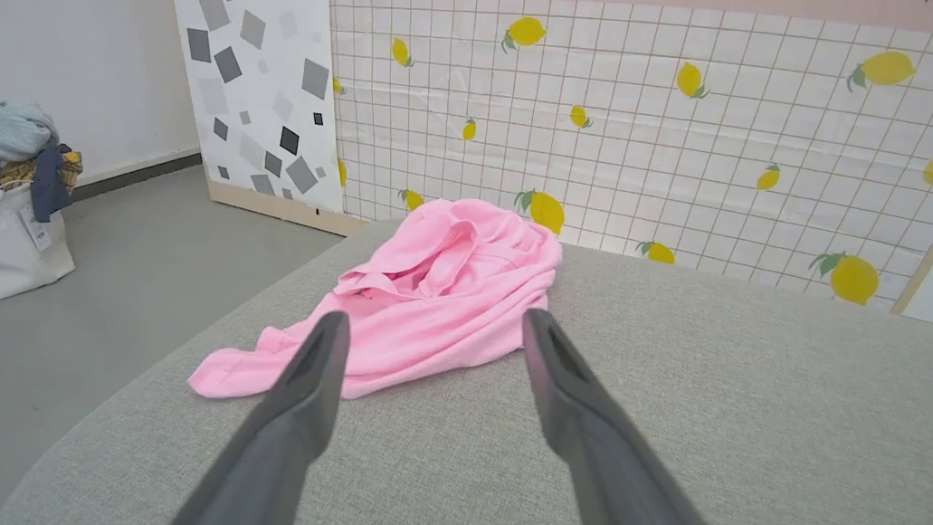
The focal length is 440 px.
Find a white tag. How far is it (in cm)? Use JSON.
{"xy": [37, 230], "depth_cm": 103.5}
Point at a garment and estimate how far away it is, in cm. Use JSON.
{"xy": [440, 296], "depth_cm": 33.3}
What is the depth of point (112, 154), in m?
1.56
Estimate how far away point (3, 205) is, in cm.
96.3
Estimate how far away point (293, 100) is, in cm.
115.3
